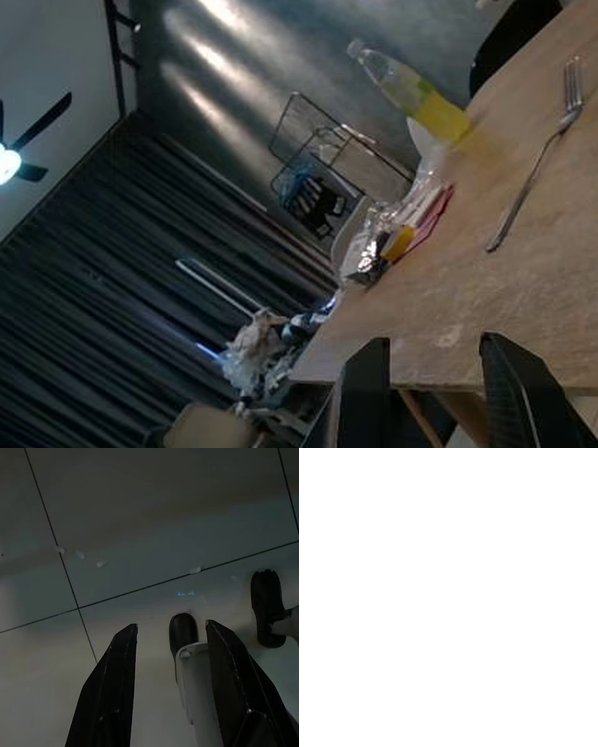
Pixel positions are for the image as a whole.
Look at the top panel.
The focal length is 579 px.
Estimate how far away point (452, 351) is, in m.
0.402
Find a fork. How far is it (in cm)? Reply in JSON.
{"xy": [570, 115], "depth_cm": 50.7}
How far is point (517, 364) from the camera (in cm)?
9.0
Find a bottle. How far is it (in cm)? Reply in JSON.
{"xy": [404, 86], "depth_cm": 87.9}
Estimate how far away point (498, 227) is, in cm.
49.3
